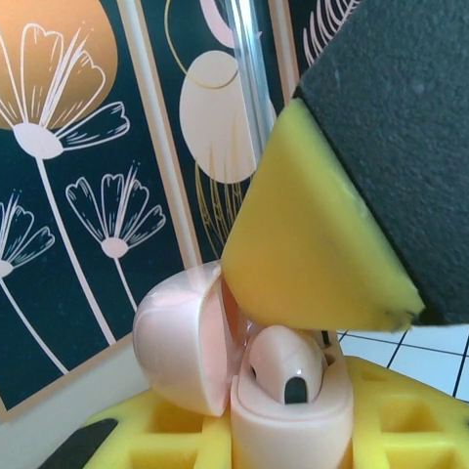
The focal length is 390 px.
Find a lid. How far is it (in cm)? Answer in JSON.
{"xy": [190, 324], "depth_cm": 6.2}
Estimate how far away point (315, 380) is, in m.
0.062
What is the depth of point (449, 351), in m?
0.604
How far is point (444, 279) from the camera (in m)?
0.049
